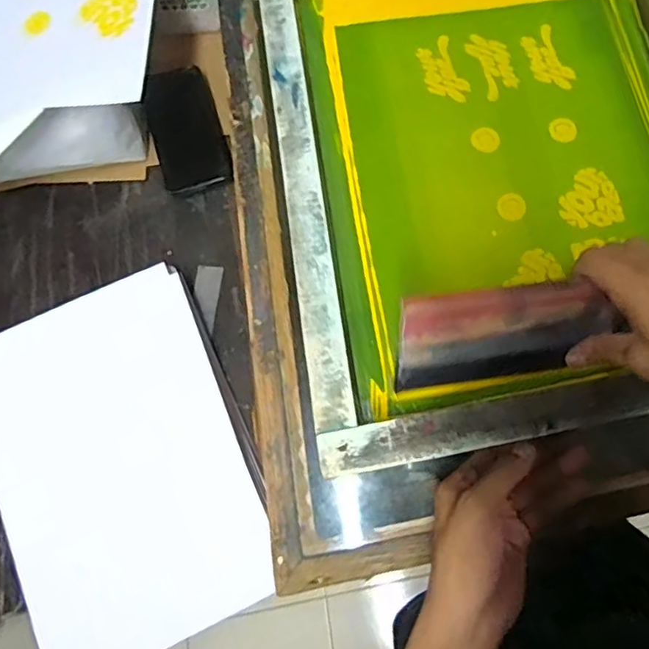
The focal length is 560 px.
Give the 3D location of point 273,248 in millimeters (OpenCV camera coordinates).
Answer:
(-44, -71, 519)

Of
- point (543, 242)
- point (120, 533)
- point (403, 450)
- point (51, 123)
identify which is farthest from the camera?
point (120, 533)

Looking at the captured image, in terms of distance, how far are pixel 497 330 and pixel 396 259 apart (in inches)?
5.38

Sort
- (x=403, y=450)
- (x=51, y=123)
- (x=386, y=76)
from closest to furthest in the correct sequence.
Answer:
(x=403, y=450) → (x=386, y=76) → (x=51, y=123)

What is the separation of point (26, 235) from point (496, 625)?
0.641m

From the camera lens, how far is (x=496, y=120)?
504 mm

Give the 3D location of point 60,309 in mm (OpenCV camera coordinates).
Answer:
(-286, -21, 681)

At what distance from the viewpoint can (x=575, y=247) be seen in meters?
0.468

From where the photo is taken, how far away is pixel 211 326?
0.672 m

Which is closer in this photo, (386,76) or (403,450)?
(403,450)

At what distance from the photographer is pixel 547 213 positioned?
47.8cm

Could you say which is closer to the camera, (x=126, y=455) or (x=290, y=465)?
(x=290, y=465)

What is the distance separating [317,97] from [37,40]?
29.3cm

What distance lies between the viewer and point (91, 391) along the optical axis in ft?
2.228

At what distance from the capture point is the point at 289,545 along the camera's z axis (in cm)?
47.1

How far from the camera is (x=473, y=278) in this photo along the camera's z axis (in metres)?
0.466

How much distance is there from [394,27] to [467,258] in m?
0.258

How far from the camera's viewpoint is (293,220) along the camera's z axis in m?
0.456

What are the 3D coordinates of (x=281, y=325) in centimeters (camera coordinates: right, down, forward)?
(-3.5, -0.2, 50.7)

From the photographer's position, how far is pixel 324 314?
43.5 centimetres

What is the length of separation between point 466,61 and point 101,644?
65.5 cm

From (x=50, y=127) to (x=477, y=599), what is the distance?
1.873ft

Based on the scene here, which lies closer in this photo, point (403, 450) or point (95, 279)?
point (403, 450)
